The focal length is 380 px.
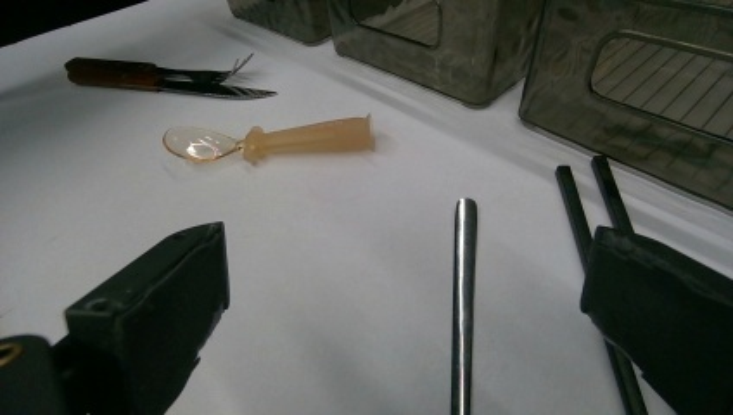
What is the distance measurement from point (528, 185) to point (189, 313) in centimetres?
16.8

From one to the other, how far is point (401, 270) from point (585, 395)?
78mm

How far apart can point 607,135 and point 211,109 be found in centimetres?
25.6

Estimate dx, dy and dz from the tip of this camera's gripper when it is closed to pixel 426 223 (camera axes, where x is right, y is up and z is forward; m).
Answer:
(0.020, -0.001, 0.068)

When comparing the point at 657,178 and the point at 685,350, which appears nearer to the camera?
the point at 685,350

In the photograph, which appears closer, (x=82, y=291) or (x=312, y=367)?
(x=312, y=367)

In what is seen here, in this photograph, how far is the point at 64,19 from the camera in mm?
465

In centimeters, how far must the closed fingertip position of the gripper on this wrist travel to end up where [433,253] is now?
6.2

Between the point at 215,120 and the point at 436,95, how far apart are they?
0.157 m

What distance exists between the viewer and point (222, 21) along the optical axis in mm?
406

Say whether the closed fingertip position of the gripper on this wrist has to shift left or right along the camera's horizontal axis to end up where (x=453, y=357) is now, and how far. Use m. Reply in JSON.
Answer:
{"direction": "right", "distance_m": 0.023}

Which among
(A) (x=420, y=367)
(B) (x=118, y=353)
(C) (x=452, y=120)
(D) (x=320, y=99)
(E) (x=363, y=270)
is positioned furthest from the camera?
(D) (x=320, y=99)

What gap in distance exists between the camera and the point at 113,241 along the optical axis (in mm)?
200

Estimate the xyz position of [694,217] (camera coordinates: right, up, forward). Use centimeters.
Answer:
(14.5, -0.4, 16.5)

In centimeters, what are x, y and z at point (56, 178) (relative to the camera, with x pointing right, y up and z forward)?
(-20.3, 1.9, 24.5)

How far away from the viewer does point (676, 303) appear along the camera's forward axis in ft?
0.207

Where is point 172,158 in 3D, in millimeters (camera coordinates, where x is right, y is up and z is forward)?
(-127, 32, 244)

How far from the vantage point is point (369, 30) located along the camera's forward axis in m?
0.267

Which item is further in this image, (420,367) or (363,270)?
(363,270)

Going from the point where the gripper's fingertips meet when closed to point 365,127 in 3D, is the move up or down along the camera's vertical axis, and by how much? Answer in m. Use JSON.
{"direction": "up", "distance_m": 0.053}

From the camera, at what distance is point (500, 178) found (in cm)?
19.4

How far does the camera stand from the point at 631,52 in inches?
10.19

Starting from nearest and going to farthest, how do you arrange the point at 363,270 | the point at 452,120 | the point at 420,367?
1. the point at 420,367
2. the point at 363,270
3. the point at 452,120

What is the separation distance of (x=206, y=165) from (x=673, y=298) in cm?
23.3

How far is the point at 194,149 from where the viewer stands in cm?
23.2

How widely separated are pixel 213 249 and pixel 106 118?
11.18 inches

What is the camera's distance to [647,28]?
0.491 feet
